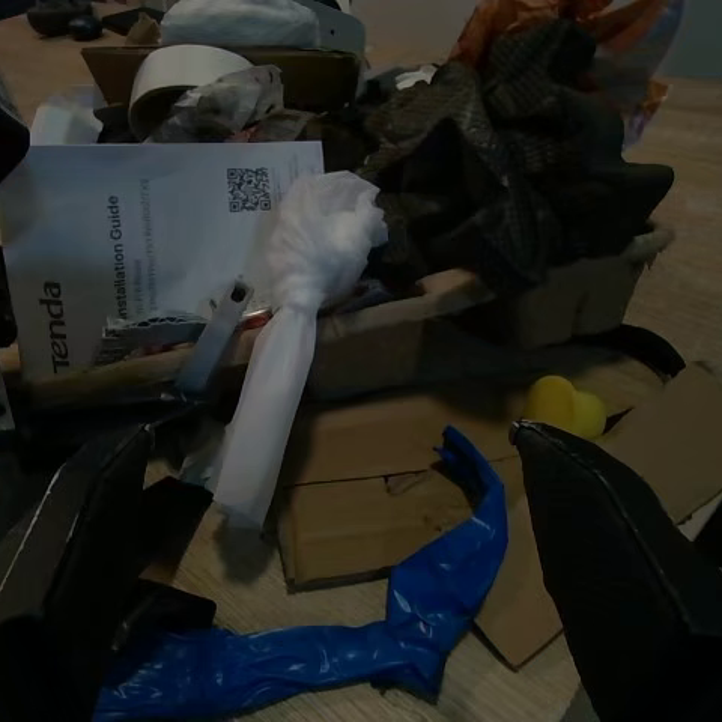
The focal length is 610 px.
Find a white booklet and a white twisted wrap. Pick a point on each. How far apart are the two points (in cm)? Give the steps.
White booklet: at (134, 254), depth ≈ 22.5 cm
White twisted wrap: at (298, 333), depth ≈ 21.4 cm
Difference in the image plane ≈ 6.7 cm
Depth difference = 22.5 − 21.4 = 1.1 cm
Straight-line distance = √(difference in the image plane² + depth difference²) = √(6.7² + 1.1²) = 6.8 cm
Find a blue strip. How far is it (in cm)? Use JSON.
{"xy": [372, 634], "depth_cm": 17.8}
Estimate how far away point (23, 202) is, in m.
0.21
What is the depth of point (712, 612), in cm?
6.5
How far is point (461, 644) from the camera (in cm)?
17.9
